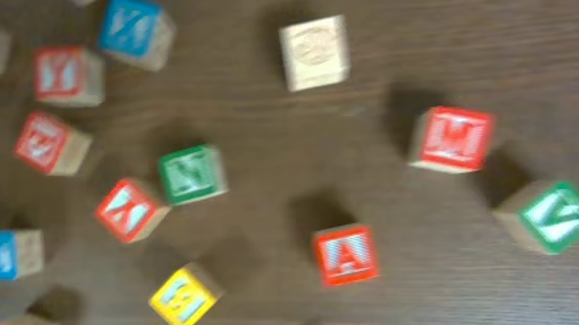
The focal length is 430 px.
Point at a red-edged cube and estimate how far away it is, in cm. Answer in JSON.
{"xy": [345, 252], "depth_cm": 24.6}
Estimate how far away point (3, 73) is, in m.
0.307
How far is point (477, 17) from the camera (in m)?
0.251
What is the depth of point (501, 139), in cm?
25.4
